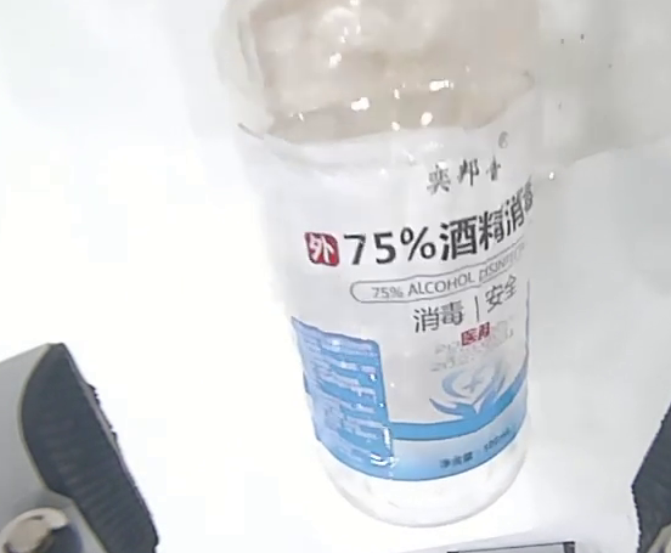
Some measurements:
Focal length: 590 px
Estimate the distance between the camera and pixel <586, 221>. (Unit: cm)
17.4 centimeters
What's the depth to pixel <539, 466>? (Unit: cm)
23.1 centimeters
Of pixel <390, 372> and pixel <3, 309>, which one is farther from the camera?
pixel <3, 309>
How much is the distance from pixel <311, 30> to pixel <3, 309>? (Unit: cm)
17.2 centimeters
